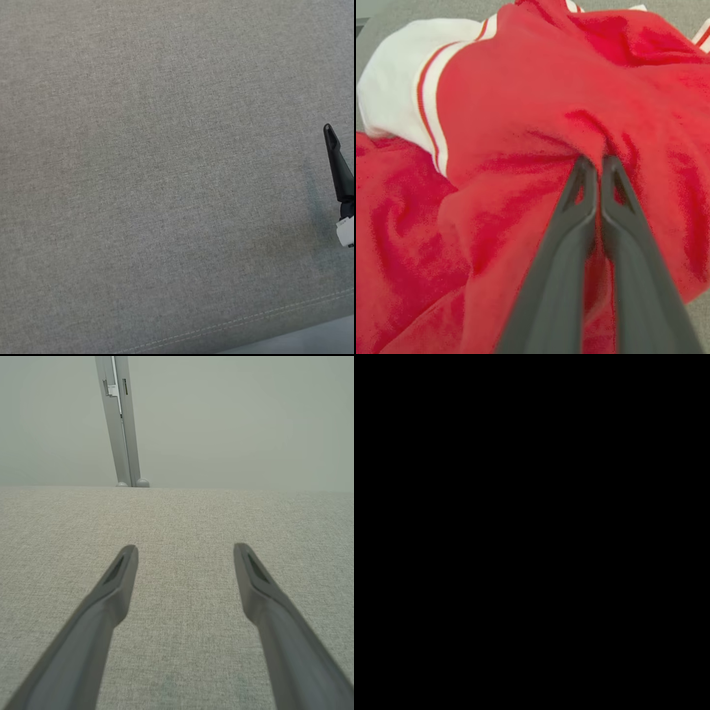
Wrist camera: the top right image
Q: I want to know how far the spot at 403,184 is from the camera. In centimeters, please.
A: 17.7 cm
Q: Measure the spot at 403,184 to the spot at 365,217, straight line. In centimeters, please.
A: 2.3 cm
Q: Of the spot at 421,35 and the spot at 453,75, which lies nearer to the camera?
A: the spot at 453,75
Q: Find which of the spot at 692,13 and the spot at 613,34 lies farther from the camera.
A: the spot at 692,13
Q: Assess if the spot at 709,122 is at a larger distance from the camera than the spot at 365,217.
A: nope
